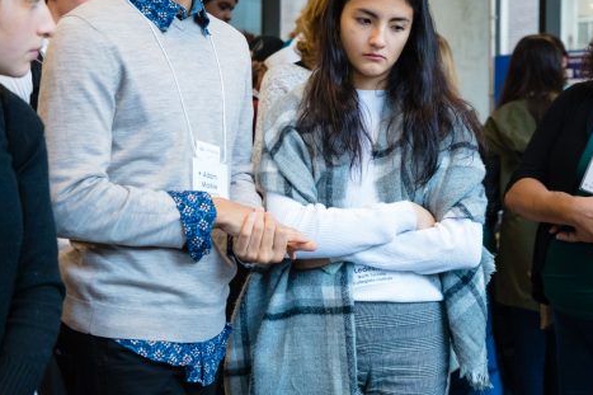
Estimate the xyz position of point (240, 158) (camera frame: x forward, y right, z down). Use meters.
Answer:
(1.56, -0.10, -0.07)

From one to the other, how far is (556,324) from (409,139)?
813mm

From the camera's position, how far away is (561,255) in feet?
7.19

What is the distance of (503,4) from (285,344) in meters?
5.44

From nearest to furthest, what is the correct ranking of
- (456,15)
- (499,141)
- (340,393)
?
(340,393)
(499,141)
(456,15)

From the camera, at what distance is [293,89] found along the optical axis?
1778 mm

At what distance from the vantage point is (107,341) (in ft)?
4.33

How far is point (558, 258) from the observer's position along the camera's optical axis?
2.20 m

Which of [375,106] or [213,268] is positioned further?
[375,106]

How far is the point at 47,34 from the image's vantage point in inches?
42.3

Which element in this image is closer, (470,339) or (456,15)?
(470,339)

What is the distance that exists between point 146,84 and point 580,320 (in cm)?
128

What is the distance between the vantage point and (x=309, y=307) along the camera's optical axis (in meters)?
1.59

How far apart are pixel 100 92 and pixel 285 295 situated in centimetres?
53

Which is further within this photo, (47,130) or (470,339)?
(470,339)

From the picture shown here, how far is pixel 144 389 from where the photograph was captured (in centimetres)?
132

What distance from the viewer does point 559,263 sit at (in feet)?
7.20

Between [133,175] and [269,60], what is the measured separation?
5.76 feet

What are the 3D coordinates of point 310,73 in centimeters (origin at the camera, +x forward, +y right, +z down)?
(193, 3, -27)

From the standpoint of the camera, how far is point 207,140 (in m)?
1.43

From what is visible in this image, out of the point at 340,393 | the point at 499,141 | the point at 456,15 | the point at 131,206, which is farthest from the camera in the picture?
the point at 456,15

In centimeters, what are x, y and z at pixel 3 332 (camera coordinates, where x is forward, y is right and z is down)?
(109, -36, 16)

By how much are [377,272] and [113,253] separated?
504mm
